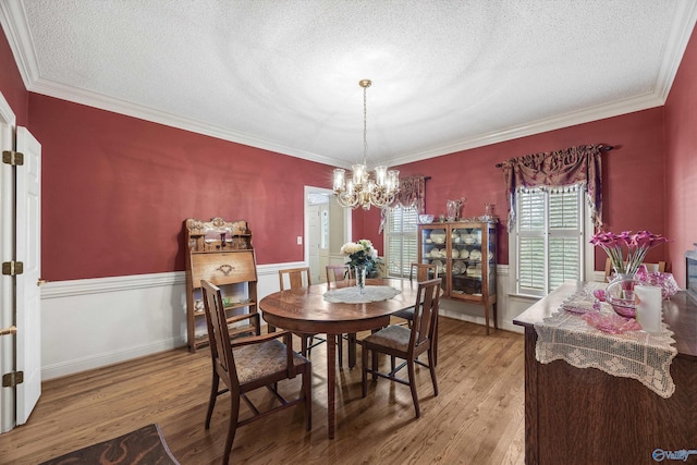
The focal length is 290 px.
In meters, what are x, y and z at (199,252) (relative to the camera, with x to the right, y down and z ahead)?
(-1.72, 0.23, 3.36)

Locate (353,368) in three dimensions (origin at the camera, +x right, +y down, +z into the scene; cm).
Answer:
(5, 132, 281)

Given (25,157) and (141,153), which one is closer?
(25,157)

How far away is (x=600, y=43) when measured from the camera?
2078 mm

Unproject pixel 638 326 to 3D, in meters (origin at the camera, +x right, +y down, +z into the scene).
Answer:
(1.30, 0.42, 1.30)

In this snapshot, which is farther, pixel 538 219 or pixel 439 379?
pixel 538 219

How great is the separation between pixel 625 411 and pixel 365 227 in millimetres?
4545

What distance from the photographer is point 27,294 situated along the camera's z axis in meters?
2.07

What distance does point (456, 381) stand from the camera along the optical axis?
2551 millimetres

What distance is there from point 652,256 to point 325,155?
4.24 meters

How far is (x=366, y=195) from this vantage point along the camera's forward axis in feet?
8.82

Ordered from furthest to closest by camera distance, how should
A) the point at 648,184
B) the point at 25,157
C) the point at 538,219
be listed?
1. the point at 538,219
2. the point at 648,184
3. the point at 25,157

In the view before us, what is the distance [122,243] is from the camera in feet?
9.87

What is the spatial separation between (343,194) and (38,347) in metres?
2.78

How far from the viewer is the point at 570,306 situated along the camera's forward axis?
1.65 meters

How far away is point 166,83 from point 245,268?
2099 millimetres

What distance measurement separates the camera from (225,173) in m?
3.77

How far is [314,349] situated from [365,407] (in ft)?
3.91

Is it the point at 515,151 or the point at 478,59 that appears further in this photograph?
the point at 515,151

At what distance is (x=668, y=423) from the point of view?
3.78ft

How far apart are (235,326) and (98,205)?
202 centimetres

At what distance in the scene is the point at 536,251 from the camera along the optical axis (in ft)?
12.0

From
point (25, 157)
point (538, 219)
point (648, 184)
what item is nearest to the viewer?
point (25, 157)
